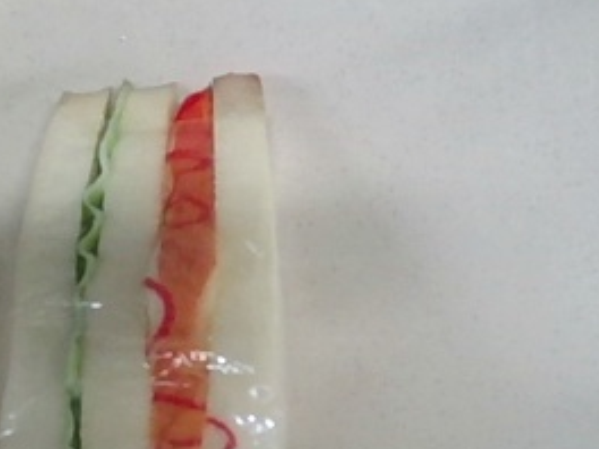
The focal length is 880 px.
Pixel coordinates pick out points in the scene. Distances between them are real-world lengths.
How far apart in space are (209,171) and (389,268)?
0.195ft

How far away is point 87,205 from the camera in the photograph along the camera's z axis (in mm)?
164

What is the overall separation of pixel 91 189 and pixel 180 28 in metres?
0.052

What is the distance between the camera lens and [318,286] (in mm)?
208

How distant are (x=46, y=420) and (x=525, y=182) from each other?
0.401 feet

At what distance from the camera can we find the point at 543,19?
0.667ft

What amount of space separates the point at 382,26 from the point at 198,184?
6.4cm

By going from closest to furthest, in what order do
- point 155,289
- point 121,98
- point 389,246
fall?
point 155,289 < point 121,98 < point 389,246

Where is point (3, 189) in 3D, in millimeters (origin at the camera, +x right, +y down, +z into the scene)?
(-69, -8, 201)

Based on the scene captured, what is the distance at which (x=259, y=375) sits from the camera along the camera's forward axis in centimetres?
15.2

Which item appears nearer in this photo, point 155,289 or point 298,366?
point 155,289

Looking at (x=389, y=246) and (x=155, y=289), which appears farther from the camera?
(x=389, y=246)

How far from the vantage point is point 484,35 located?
0.667 ft

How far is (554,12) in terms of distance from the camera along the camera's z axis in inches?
8.00

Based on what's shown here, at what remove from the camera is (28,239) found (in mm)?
161

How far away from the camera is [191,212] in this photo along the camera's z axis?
0.164 meters

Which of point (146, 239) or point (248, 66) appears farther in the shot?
point (248, 66)

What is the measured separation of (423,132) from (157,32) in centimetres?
6.5

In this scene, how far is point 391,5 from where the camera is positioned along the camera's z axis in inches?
7.93

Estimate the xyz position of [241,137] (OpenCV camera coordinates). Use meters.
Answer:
(-0.012, -0.017, 0.174)

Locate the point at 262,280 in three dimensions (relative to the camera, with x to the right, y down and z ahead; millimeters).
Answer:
(-7, 10, 163)

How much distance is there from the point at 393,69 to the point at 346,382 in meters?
0.074

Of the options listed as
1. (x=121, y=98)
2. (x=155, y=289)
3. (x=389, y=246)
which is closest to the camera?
(x=155, y=289)
